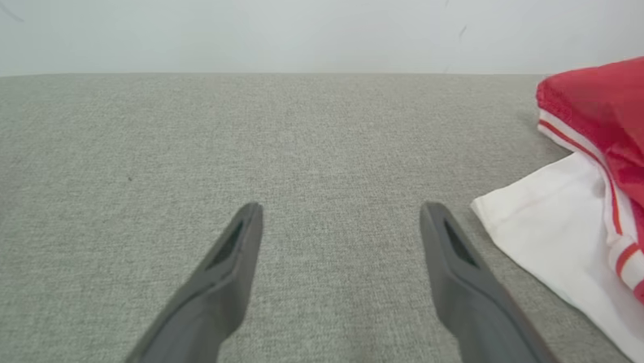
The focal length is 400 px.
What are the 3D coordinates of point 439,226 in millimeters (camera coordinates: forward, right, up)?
(91, 27, -10)

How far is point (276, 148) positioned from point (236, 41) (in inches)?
12.46

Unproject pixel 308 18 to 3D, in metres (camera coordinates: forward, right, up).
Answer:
(0.499, -0.018, 0.207)

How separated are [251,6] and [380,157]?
13.25 inches

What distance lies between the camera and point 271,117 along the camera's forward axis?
0.913 feet

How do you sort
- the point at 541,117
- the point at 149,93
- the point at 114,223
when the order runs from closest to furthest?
the point at 114,223 → the point at 541,117 → the point at 149,93

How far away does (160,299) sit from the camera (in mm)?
159

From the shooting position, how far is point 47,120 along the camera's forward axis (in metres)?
0.271

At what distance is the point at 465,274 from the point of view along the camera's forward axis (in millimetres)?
77

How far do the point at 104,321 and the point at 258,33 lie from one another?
1.397 feet

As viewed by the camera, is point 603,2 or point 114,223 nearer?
point 114,223

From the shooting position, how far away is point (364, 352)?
0.479 ft

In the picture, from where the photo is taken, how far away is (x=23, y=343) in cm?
14.5

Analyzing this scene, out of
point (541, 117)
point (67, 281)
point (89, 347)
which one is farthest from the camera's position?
point (541, 117)

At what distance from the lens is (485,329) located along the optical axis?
6.9 centimetres

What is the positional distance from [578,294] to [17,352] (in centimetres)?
22.0

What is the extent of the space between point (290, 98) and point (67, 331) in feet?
0.700

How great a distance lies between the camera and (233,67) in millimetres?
525

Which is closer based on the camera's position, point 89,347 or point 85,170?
point 89,347

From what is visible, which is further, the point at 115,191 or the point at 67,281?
the point at 115,191

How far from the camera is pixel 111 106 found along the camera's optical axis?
0.290 meters

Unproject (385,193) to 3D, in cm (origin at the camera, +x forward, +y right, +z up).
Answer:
(21.3, 3.3, -0.6)

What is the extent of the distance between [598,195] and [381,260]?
5.01 inches
